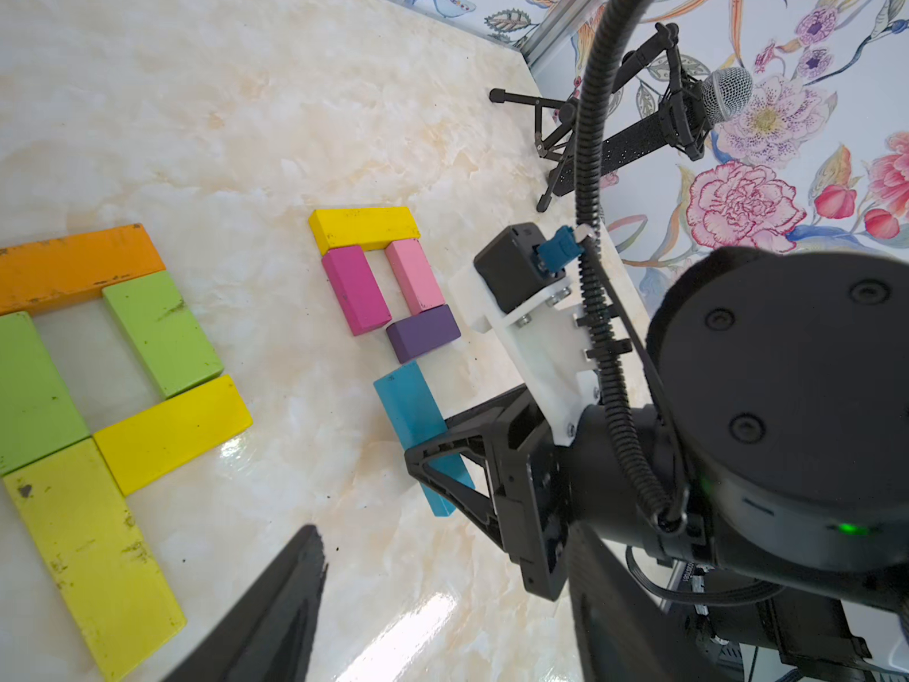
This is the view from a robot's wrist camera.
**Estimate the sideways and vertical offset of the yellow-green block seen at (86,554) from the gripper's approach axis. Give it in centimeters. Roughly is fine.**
left: 15; down: 6

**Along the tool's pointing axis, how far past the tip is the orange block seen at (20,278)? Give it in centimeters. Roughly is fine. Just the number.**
10

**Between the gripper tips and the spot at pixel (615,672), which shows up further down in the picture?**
the spot at pixel (615,672)

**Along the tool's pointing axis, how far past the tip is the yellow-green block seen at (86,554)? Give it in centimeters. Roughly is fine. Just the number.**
4

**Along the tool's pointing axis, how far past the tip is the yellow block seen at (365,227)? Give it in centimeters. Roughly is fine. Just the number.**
24

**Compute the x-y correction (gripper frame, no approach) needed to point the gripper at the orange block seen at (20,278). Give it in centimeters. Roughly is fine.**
left: 19; up: 3

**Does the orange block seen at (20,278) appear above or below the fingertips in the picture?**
above

